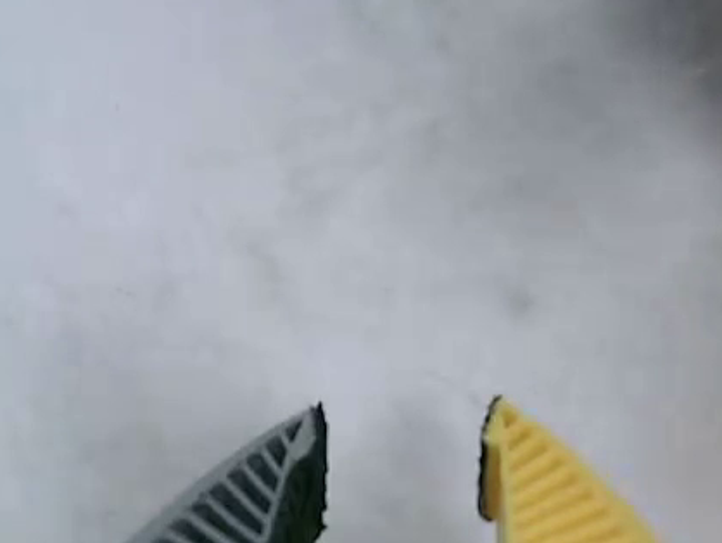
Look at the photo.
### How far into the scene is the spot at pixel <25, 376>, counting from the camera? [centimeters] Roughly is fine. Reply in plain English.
From the lens, the spot at pixel <25, 376> is about 24 centimeters away.

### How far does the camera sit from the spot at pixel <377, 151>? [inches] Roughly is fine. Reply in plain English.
The camera sees the spot at pixel <377, 151> at a depth of 8 inches.

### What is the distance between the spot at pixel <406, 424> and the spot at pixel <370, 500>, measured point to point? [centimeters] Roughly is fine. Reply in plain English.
Going straight from the spot at pixel <406, 424> to the spot at pixel <370, 500> covers 2 centimeters.

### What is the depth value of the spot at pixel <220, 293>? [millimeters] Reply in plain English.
Looking through the camera, the spot at pixel <220, 293> is about 221 millimeters away.

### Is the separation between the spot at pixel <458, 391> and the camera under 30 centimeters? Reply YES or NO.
YES

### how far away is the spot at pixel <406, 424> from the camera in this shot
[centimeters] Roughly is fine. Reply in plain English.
The spot at pixel <406, 424> has a depth from the camera of 19 centimeters.

